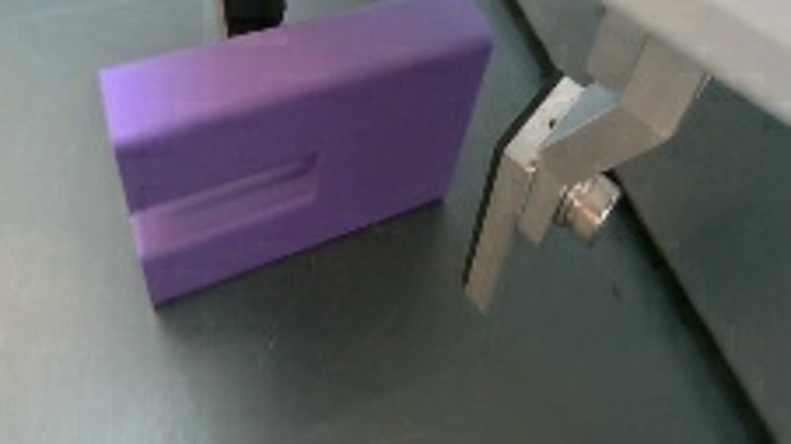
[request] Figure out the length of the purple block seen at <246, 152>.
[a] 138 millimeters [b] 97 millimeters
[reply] b
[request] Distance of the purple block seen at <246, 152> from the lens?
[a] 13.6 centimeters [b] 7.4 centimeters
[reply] a
